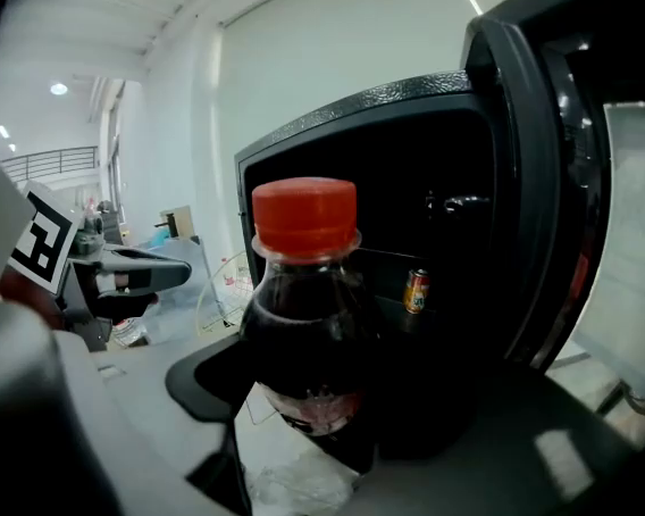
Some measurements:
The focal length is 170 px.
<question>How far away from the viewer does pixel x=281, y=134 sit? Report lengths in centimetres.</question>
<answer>It's about 17.2 centimetres away.</answer>
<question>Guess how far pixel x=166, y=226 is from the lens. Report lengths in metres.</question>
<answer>0.971 metres, roughly.</answer>
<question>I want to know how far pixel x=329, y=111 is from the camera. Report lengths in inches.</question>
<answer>5.0 inches, roughly.</answer>
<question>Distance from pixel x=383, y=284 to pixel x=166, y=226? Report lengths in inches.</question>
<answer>Around 56.5 inches, point to point.</answer>
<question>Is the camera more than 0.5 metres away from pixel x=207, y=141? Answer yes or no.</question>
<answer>Yes</answer>
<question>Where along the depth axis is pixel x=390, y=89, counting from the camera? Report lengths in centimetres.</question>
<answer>It's roughly 9.2 centimetres from the lens.</answer>
